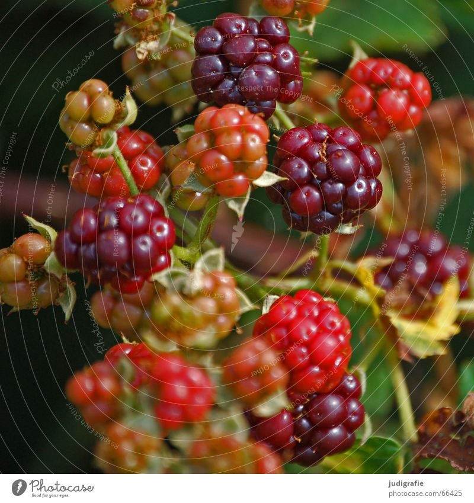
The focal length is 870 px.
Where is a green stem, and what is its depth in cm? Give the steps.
Pixel: (401, 395)
Edge pixels: (387, 339), (413, 441)
Size in pixels = sqrt((413 - 387)^2 + (441 - 339)^2) = 105 px
Physical size ≈ 1.6 cm
Depth = focal length * physical size / size in pixels = 870 * 1.6 / 105 = 13.3 cm
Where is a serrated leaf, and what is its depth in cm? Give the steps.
Pixel: (367, 458)
Edge pixels: (320, 465), (402, 452)
Size in pixels = sqrt((402 - 320)^2 + (465 - 452)^2) = 83 px
Physical size ≈ 1.2 cm
Depth = focal length * physical size / size in pixels = 870 * 1.2 / 83 = 12.6 cm
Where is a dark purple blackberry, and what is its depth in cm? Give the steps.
Pixel: (118, 242)
Edge pixels: (55, 251), (175, 232)
Size in pixels = sqrt((175 - 55)^2 + (251 - 232)^2) = 121 px
Physical size ≈ 1.5 cm
Depth = focal length * physical size / size in pixels = 870 * 1.5 / 121 = 10.8 cm
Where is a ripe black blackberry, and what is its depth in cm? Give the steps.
Pixel: (324, 178)
Edge pixels: (279, 204), (372, 147)
Size in pixels = sqrt((372 - 279)^2 + (204 - 147)^2) = 109 px
Physical size ≈ 1.4 cm
Depth = focal length * physical size / size in pixels = 870 * 1.4 / 109 = 11.2 cm
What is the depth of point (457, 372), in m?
0.136
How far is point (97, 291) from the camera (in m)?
0.119
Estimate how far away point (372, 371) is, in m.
0.130
